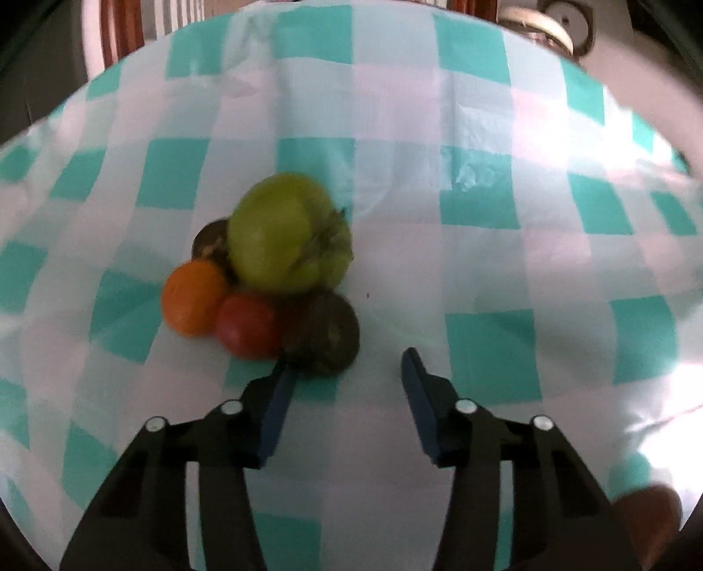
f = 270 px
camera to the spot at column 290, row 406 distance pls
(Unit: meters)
0.114
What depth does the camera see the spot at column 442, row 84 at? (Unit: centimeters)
13.1
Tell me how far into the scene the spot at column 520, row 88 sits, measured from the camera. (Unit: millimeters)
125
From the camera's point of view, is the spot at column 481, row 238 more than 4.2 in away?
yes
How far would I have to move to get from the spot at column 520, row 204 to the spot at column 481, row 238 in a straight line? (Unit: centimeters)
4.4
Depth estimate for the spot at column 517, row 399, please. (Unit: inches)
4.5
